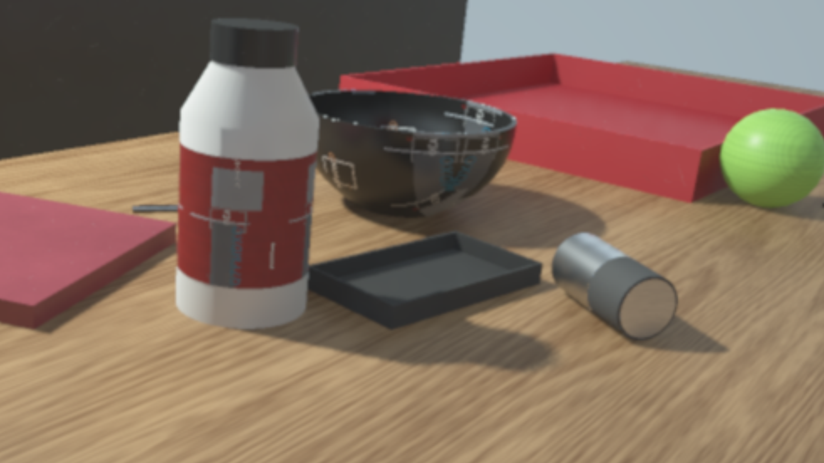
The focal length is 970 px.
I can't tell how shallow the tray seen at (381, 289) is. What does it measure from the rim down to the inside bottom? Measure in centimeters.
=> 0.8
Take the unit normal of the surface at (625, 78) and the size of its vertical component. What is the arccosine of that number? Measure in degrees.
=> 90
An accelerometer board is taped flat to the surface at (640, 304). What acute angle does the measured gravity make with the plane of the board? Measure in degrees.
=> 0
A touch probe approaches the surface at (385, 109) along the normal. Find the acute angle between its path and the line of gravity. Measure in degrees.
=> 82
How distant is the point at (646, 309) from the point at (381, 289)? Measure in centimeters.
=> 10.1
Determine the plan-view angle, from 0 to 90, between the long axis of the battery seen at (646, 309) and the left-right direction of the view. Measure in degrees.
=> 69
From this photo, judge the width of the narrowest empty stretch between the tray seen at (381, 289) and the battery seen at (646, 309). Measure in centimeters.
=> 0.8
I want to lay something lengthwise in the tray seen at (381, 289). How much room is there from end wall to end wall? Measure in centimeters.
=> 8.7
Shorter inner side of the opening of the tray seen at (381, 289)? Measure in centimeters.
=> 4.6
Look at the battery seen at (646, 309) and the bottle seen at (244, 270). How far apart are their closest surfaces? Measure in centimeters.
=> 10.4
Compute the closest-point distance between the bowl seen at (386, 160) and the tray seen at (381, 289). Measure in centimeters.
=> 2.7
